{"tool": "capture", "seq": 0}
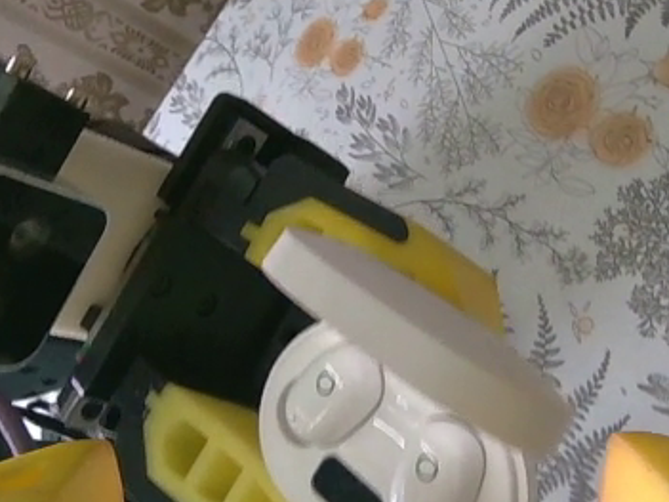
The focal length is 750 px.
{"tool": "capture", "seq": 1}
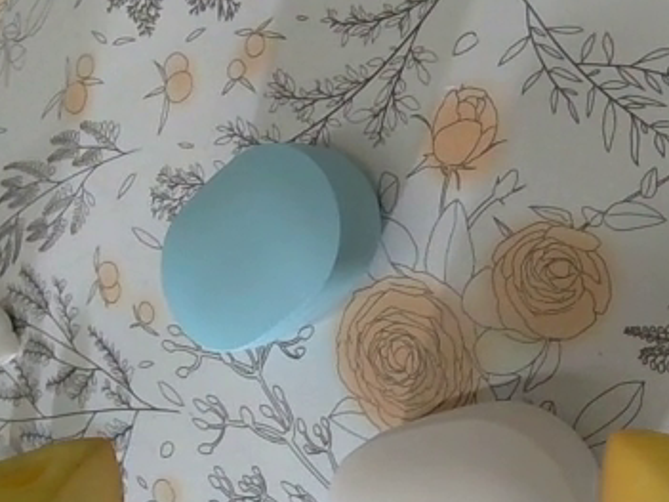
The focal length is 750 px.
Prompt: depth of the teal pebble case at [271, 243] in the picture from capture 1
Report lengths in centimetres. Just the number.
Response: 17.2

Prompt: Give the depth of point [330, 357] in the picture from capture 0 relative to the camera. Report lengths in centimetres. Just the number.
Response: 14.8

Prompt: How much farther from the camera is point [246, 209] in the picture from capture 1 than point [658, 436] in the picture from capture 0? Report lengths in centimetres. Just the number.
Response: 8.6

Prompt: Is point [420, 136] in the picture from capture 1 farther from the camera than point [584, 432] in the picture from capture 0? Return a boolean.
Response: False

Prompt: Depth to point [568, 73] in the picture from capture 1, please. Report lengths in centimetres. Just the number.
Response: 15.8

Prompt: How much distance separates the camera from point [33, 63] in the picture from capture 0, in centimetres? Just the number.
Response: 66.6

